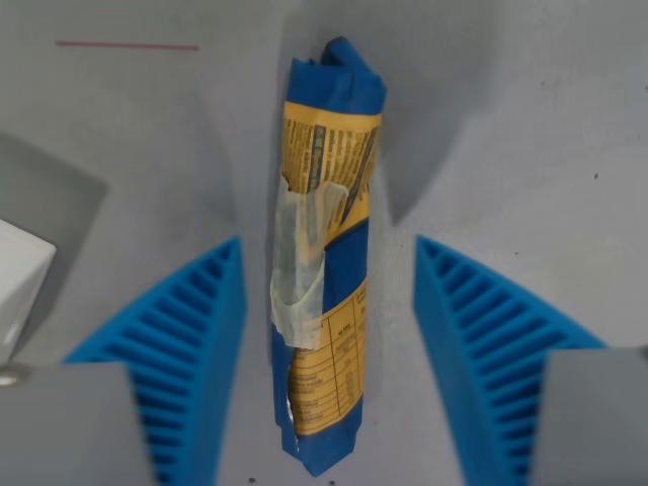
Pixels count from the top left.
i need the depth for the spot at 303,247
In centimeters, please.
About 18.9 centimetres.
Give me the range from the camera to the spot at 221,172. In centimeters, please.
About 21.5 centimetres.
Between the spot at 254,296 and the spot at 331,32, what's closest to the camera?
The spot at 331,32.
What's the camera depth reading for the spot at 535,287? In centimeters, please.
About 23.5 centimetres.
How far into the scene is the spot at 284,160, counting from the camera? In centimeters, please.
About 18.8 centimetres.
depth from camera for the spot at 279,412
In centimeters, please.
About 22.4 centimetres.
